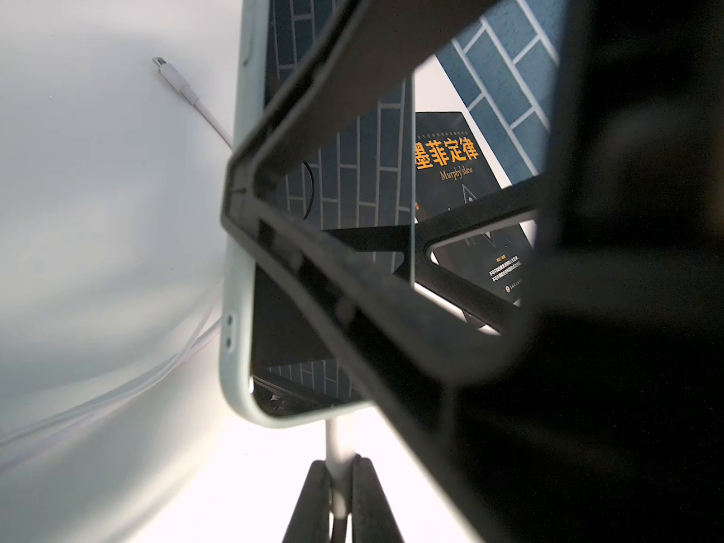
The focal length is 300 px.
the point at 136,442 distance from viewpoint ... 12.9 cm
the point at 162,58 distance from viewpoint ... 19.9 cm
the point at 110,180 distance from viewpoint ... 15.8 cm
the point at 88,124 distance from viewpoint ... 16.2 cm
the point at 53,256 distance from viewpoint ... 13.4 cm
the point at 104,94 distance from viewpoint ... 17.1 cm
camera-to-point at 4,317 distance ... 11.8 cm
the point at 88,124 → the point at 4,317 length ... 10.4 cm
